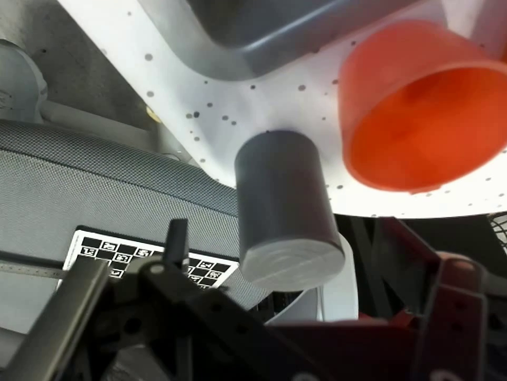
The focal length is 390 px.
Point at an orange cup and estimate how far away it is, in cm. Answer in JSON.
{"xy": [433, 99], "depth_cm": 15.9}
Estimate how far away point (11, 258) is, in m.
0.463
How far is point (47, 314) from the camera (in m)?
0.095
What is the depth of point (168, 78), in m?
0.164
